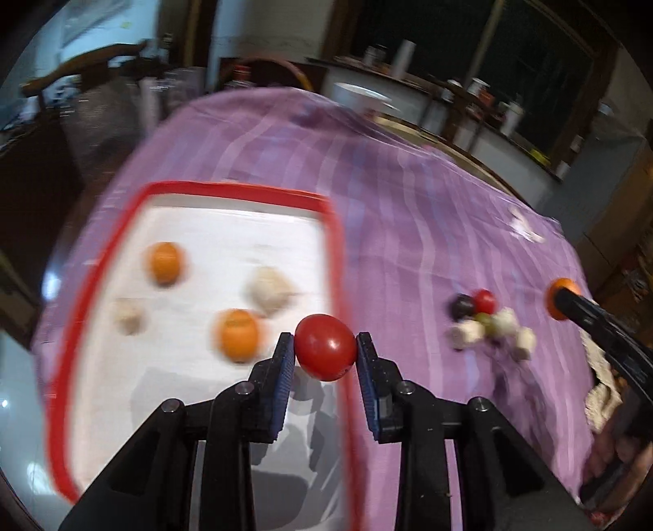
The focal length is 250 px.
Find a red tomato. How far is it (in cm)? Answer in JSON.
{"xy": [325, 347], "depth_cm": 11.1}
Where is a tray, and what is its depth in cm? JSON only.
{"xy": [245, 192], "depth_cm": 23.8}
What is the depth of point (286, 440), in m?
0.134
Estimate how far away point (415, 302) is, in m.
0.227
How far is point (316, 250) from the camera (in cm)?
23.7
